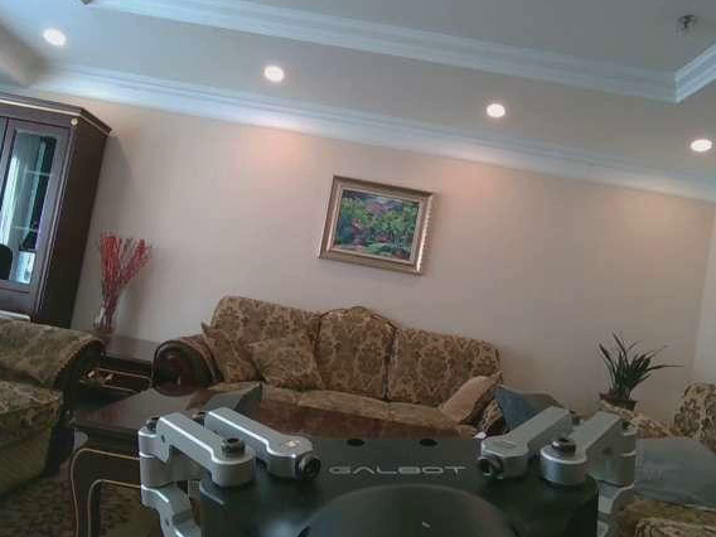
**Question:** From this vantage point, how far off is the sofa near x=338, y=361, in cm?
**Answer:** Somewhere near 337.6 centimeters.

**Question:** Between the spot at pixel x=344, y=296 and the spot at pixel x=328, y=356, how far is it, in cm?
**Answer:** 53.3 centimeters or so.

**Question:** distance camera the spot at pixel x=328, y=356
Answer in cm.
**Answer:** Around 338.9 centimeters.

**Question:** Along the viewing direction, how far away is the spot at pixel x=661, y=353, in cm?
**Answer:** Around 371.1 centimeters.

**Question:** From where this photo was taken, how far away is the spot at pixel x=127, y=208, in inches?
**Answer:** Estimated at 148.6 inches.

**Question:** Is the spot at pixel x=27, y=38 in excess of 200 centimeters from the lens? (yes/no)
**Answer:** yes

